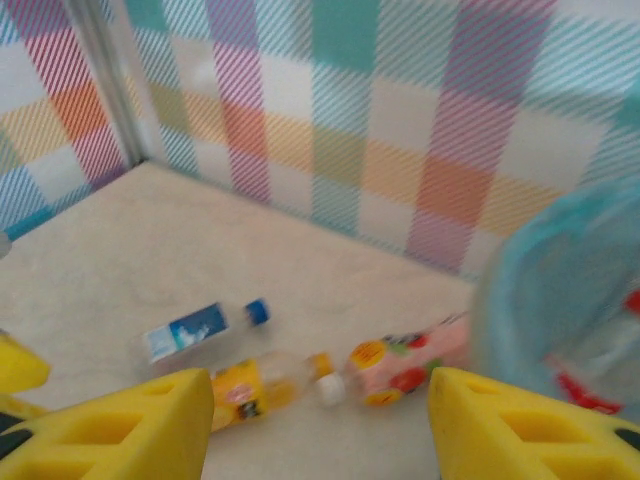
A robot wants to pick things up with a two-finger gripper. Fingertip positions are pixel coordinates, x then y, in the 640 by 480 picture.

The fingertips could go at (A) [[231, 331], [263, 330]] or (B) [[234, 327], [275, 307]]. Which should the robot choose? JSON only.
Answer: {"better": "B", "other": "finger_hits_object"}

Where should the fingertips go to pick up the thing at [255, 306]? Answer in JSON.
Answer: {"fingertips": [[242, 330], [274, 315]]}

